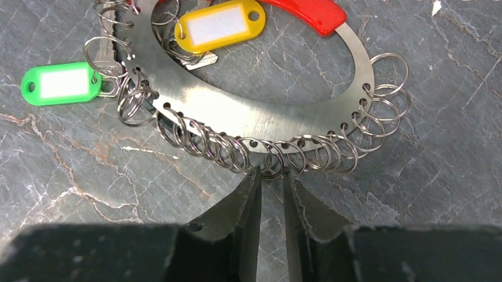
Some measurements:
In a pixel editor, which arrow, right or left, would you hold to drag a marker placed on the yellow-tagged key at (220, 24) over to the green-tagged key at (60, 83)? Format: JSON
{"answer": "left"}
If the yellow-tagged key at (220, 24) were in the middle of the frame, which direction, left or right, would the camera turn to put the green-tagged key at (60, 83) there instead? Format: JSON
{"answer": "left"}
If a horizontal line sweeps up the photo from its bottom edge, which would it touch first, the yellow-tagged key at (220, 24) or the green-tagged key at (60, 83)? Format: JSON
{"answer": "the green-tagged key"}
